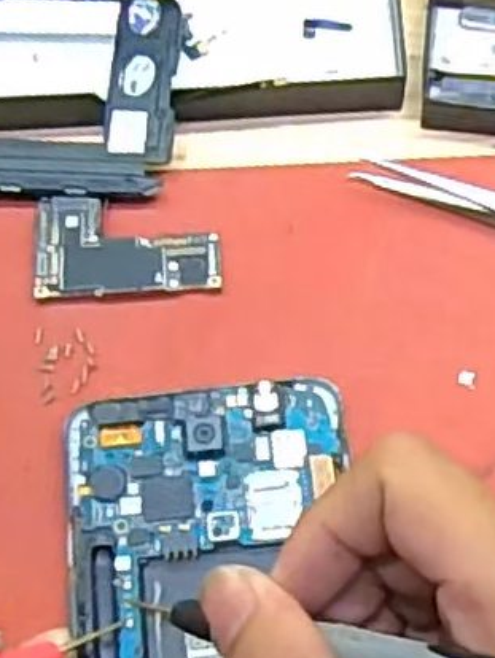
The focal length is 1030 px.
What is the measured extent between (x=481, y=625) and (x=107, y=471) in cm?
12.8

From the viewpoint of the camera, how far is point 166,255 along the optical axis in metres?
0.31

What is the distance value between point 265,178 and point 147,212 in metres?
0.04

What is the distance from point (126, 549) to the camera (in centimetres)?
27.2

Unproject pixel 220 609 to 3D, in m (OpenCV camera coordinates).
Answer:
(-0.006, 0.059, 0.213)

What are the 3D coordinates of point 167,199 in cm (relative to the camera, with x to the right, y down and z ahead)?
(-2.5, -4.0, 32.5)

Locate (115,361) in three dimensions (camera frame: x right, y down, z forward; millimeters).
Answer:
(-39, 10, 303)

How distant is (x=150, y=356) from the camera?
11.90 inches

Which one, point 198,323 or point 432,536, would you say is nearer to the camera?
point 432,536

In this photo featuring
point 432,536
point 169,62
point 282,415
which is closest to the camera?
point 432,536

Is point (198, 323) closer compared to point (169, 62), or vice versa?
point (198, 323)

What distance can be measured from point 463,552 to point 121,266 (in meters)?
0.16

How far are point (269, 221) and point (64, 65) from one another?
10.1cm

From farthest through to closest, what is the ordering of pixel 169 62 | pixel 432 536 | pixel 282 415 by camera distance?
pixel 169 62 → pixel 282 415 → pixel 432 536

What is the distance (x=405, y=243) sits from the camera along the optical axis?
1.026ft

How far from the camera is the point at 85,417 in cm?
29.1

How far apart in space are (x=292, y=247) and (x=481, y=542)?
14.5cm

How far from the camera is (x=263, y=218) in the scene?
32.0cm

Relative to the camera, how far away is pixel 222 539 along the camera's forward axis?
27.1cm

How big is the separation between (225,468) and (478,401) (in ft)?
0.24

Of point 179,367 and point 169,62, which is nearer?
point 179,367

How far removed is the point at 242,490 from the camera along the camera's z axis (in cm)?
27.7

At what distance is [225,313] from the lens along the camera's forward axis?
307 mm
